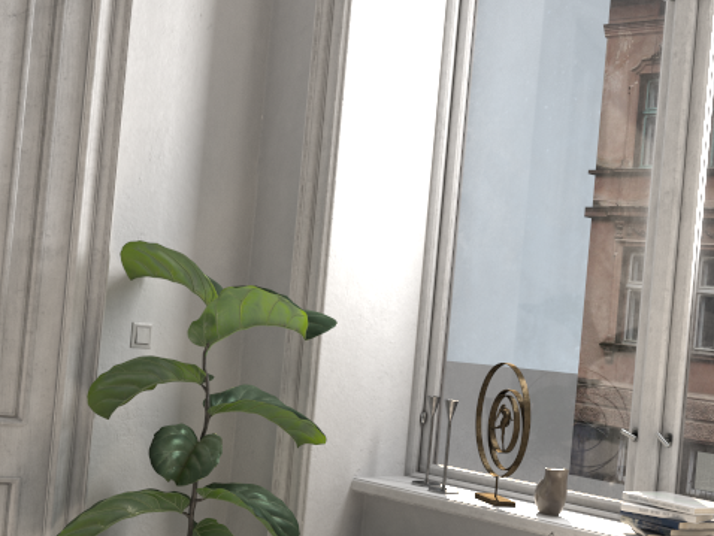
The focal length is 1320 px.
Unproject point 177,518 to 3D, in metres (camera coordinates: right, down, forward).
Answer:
(-0.58, 0.81, 4.25)

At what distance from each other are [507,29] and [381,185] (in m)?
0.67

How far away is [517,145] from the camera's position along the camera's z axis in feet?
14.3

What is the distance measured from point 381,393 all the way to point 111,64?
138cm

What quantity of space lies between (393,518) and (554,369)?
2.30ft

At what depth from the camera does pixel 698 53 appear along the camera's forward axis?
392 centimetres

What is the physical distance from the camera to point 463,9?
14.8 feet

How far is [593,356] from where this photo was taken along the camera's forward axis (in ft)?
13.4

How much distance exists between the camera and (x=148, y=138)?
4.09 metres

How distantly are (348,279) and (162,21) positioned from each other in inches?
39.6

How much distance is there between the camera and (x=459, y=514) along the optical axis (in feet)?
13.1

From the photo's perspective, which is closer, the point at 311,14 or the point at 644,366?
the point at 644,366

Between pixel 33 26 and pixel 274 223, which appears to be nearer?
pixel 33 26

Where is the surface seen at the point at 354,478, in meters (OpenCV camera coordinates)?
(-0.01, 0.68, 4.31)

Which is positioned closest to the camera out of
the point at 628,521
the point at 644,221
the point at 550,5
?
the point at 628,521

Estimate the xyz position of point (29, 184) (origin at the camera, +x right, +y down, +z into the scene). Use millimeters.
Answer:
(-974, -249, 3876)

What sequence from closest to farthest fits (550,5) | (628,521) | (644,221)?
(628,521), (644,221), (550,5)

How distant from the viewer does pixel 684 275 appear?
12.8ft

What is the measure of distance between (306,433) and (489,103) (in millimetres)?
1285

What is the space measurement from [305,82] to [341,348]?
0.87 metres

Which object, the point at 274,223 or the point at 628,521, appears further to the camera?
the point at 274,223

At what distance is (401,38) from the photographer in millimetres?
4382

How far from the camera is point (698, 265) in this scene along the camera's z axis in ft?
12.7
